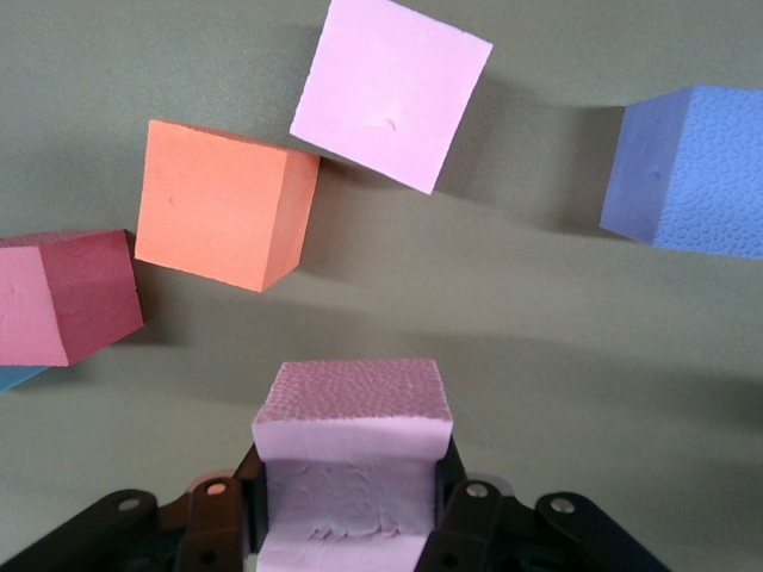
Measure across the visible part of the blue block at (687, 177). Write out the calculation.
Real span ≈ 6.0 cm
Endpoints: (680, 249), (697, 86)
Apparent span = sqrt((697 - 680)^2 + (249 - 86)^2) = 164 px
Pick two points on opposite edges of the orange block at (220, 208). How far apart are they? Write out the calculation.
Real span ≈ 6.2 cm
Endpoints: (206, 276), (236, 135)
Apparent span = sqrt((236 - 206)^2 + (276 - 135)^2) = 144 px
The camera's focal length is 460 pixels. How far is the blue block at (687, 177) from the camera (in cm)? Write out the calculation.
Depth = focal length * real span / apparent span = 460 * 6.0 / 164 = 16.8 cm
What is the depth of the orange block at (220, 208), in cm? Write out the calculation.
Depth = focal length * real span / apparent span = 460 * 6.2 / 144 = 19.8 cm
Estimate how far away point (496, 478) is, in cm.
28.2
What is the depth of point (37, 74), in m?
0.248
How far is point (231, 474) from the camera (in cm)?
12.5
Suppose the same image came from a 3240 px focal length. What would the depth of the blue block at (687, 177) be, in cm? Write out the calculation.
Depth = focal length * real span / apparent span = 3240 * 6.0 / 164 = 118.5 cm
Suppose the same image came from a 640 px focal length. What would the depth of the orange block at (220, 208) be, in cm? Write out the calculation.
Depth = focal length * real span / apparent span = 640 * 6.2 / 144 = 27.6 cm
